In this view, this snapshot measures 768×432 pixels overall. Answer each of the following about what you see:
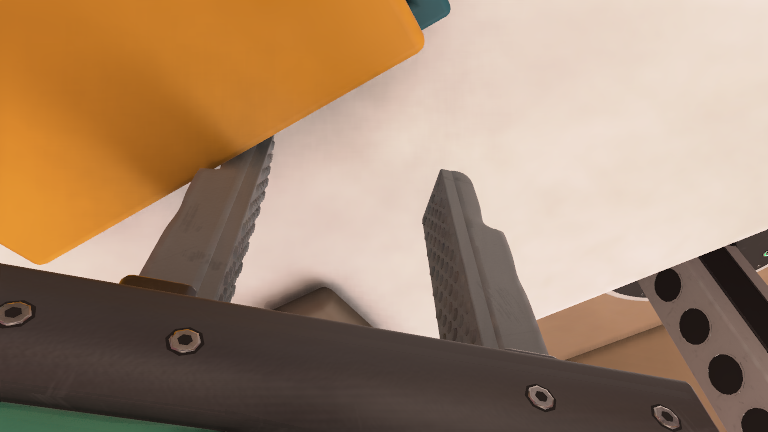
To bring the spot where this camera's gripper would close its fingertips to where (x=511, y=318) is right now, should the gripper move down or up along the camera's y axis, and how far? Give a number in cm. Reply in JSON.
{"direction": "down", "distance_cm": 3.3}

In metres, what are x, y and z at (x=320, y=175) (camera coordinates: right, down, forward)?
(-0.024, -0.015, 0.199)

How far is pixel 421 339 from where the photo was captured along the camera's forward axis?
0.264 feet

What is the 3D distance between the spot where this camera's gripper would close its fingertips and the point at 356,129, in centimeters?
2.9

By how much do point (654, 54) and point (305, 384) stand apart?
0.170 meters

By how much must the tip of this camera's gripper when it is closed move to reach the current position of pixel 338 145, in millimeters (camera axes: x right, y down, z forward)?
(-7, -13, 26)

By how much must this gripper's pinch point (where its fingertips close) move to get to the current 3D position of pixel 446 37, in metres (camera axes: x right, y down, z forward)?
(0.029, -0.044, 0.003)

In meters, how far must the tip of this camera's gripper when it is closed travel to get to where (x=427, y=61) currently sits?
0.046

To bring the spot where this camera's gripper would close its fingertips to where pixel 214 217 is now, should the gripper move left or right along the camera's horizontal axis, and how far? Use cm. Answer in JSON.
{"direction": "left", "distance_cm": 2.6}

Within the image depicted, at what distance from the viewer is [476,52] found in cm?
17.2

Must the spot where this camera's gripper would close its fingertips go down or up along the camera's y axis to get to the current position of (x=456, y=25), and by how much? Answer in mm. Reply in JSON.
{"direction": "up", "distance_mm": 47}

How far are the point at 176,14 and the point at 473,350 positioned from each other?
85 mm

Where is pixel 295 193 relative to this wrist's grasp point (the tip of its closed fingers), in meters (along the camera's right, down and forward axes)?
(-0.024, 0.003, 0.040)

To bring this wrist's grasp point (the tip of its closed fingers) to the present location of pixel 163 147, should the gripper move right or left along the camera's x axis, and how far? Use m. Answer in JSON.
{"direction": "left", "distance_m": 0.043}

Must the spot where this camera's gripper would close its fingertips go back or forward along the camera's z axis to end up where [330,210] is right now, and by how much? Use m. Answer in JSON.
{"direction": "forward", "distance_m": 0.048}

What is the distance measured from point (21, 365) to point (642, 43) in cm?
18.8

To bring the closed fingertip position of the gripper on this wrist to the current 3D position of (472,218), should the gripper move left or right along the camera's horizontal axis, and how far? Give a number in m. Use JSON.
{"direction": "right", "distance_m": 0.033}

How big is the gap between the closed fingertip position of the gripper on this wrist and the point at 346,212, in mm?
51

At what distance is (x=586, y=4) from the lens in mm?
165

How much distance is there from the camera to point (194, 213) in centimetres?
11.2
